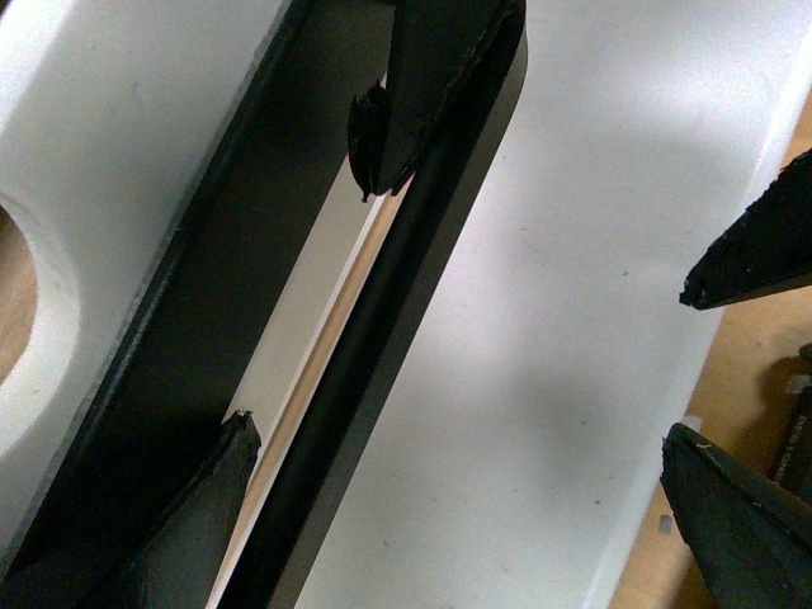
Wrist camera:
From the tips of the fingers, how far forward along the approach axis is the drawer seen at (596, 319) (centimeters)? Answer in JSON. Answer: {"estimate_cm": 11.1}
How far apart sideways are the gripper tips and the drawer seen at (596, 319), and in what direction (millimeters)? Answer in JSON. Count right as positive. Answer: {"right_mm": 74}
